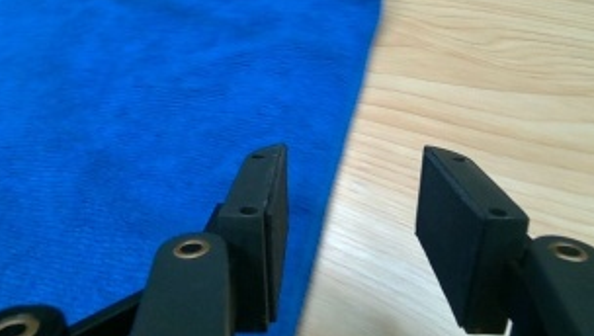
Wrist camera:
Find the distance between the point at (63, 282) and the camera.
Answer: Roughly 14.7 centimetres.
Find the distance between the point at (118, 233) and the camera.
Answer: Roughly 15.7 centimetres.
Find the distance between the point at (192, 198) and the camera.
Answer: Roughly 16.4 centimetres.
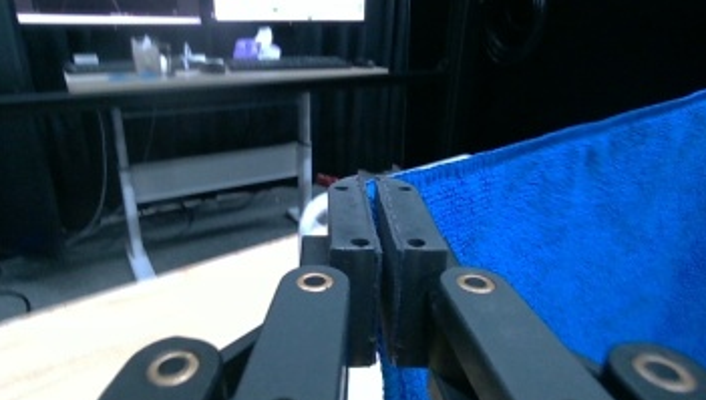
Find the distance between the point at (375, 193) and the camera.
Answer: Roughly 10.9 centimetres.
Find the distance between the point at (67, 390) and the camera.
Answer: Roughly 34.8 centimetres.
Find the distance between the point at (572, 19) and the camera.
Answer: Roughly 131.8 centimetres.
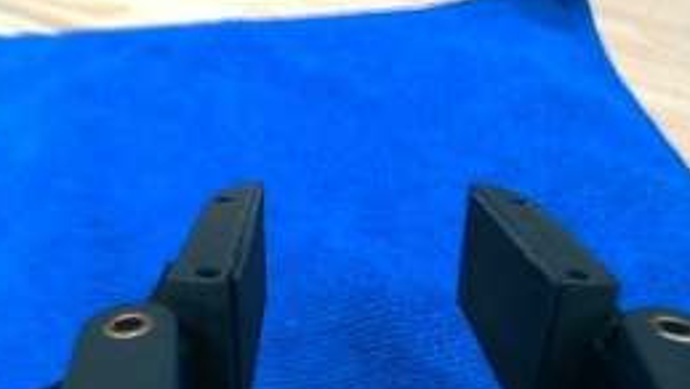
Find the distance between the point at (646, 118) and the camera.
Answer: Roughly 22.6 centimetres.
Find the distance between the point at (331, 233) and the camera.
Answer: Roughly 17.8 centimetres.
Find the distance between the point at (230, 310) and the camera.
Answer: Roughly 7.4 centimetres.
